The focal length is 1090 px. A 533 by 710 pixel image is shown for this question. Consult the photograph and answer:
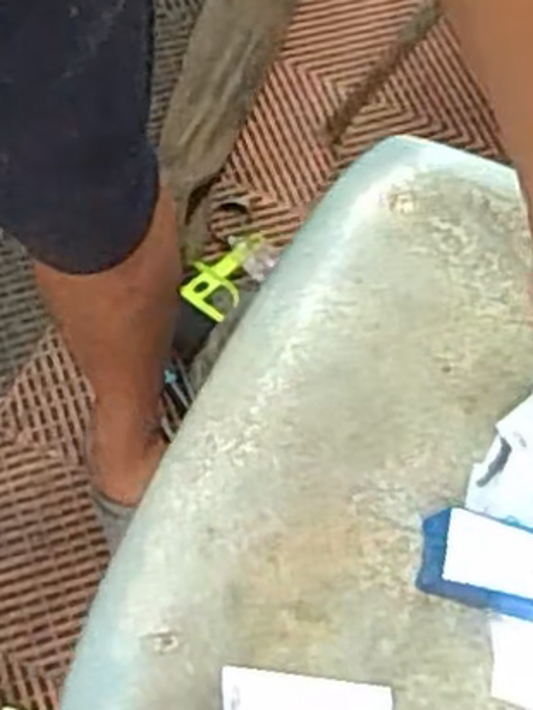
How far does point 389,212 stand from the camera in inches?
27.75

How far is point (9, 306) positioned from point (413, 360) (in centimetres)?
65.5

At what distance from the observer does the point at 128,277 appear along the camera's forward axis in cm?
80.1

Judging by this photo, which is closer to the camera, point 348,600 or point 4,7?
point 4,7

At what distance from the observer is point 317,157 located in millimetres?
1339

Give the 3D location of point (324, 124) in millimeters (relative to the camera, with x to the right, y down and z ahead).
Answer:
(70, -285, 1355)

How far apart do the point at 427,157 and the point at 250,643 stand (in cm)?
33.3

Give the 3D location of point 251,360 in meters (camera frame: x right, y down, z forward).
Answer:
(-0.009, 0.003, 0.651)

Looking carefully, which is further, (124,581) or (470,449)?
(470,449)

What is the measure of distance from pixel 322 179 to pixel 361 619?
806mm

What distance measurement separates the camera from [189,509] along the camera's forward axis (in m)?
0.60

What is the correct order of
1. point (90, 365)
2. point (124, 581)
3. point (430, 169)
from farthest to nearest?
point (90, 365)
point (430, 169)
point (124, 581)

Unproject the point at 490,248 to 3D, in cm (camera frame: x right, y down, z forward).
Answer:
(13.9, -6.7, 69.9)

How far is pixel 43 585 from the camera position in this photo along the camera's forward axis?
3.518 ft

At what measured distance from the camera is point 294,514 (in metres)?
0.61

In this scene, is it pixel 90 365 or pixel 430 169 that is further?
pixel 90 365

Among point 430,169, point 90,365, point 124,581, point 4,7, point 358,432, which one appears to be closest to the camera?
point 4,7

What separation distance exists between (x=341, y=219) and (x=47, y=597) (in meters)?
0.55

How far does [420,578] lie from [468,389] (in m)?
0.12

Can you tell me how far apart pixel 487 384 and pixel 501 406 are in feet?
0.05

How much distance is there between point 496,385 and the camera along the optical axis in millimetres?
672

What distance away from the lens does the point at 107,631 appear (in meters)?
0.56

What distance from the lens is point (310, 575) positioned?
601 millimetres
